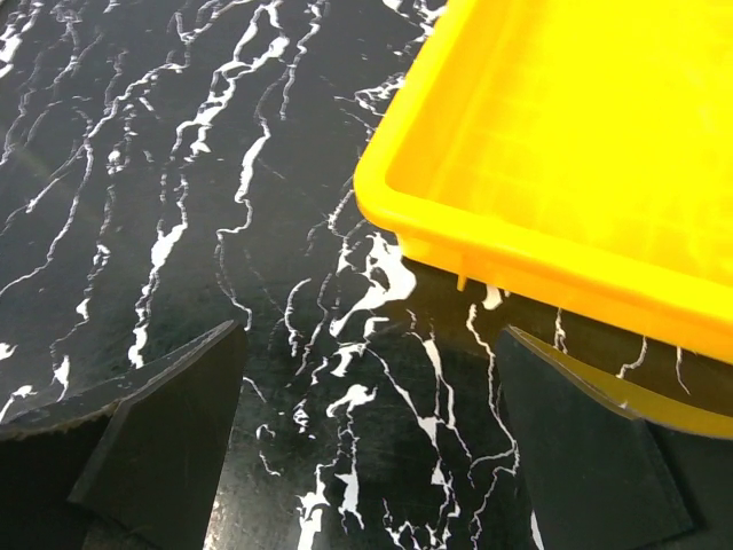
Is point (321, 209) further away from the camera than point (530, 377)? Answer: yep
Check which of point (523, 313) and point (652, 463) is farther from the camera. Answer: point (523, 313)
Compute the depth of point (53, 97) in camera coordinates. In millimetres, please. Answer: 314
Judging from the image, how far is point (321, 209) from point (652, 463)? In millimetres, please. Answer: 204
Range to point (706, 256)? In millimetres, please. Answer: 206
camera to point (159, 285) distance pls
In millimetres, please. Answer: 237
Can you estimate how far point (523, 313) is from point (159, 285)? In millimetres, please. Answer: 186
